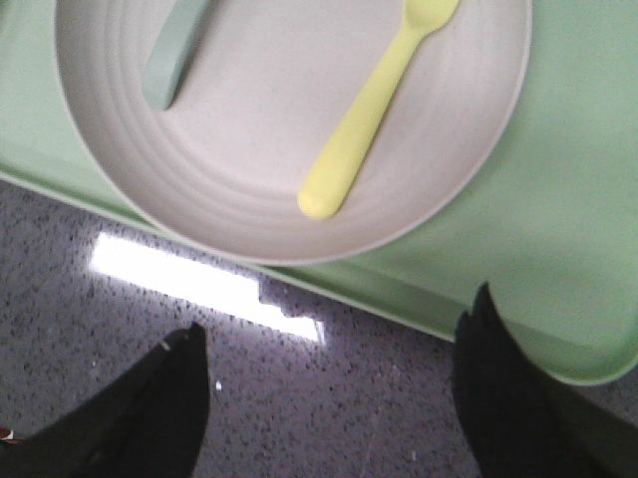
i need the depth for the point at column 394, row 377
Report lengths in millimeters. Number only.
260

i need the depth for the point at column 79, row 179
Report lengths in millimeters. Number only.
265

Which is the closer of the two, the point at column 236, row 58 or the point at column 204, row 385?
point at column 204, row 385

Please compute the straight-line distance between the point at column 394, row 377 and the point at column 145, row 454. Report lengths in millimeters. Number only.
196

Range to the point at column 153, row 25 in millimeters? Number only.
258

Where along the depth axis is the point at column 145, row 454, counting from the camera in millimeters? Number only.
82

